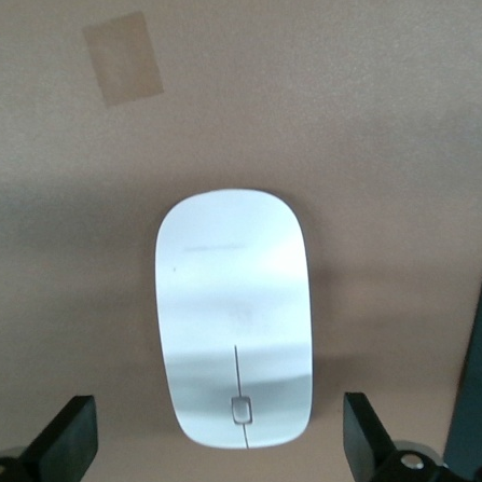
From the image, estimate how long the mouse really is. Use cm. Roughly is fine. about 11 cm
